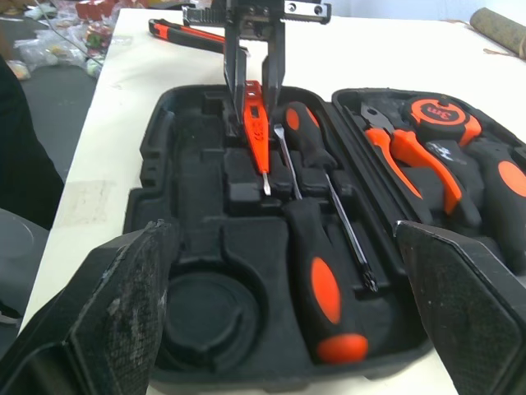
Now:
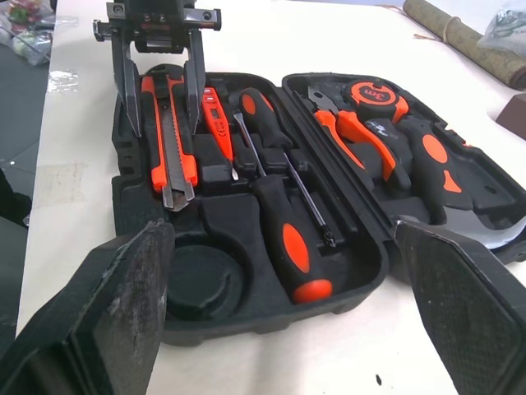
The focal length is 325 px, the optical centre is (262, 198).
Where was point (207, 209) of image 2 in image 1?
[227, 232]
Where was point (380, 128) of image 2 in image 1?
[444, 151]
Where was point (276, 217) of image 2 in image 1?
[306, 248]
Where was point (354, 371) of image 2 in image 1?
out of view
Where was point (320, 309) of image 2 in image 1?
[347, 374]
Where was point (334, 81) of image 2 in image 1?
[391, 98]
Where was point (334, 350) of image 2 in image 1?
out of view
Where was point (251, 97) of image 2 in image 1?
[295, 111]
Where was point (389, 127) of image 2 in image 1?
[455, 150]
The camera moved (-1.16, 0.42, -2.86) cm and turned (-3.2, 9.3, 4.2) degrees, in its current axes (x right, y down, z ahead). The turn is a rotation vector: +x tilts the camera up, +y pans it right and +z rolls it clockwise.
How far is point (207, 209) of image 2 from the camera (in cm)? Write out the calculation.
Same point in image 1: (227, 232)
Lens distortion: small
With the camera's turn undone = (227, 232) rotated by (3.2, -9.3, -4.2) degrees = (175, 219)
Parallax in x = 175 - 207 = -32 px
Pixels from centre = 175 - 262 = -87 px
Depth = (focal length * move right - pixels from centre * move ahead) / parallax = (325 * (-1.16) - (-87) * (-2.86)) / (-32) = (-377 - 248.82) / (-32) = -625.82 / (-32) = 19.6 cm
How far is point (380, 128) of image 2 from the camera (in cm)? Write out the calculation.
Same point in image 1: (444, 151)
Lens distortion: small
With the camera's turn undone = (444, 151) rotated by (3.2, -9.3, -4.2) degrees = (377, 126)
Parallax in x = 377 - 380 = -3 px, too small to triangulate
Depth by eye: about 29.4 cm
